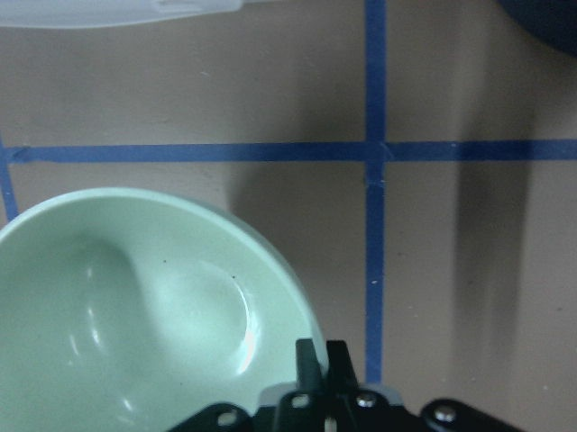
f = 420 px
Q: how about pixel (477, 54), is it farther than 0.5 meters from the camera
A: No.
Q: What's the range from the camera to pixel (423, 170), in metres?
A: 0.214
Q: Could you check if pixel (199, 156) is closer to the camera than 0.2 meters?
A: No.
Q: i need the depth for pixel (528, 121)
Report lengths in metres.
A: 0.197
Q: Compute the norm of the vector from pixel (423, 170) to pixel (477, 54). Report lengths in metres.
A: 0.059
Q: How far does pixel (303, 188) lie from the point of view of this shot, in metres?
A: 0.230
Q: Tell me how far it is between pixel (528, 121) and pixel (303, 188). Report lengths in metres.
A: 0.114
